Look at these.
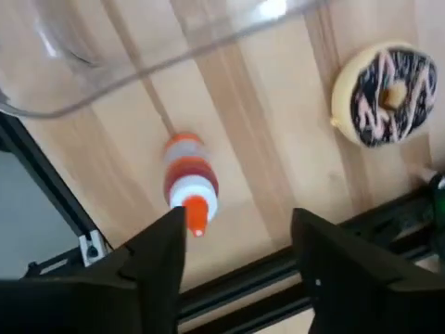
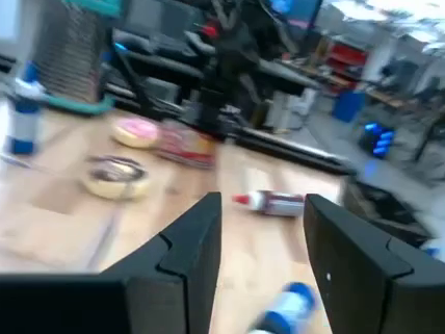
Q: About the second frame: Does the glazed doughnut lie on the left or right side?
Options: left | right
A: left
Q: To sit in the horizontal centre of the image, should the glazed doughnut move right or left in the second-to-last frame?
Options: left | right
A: left
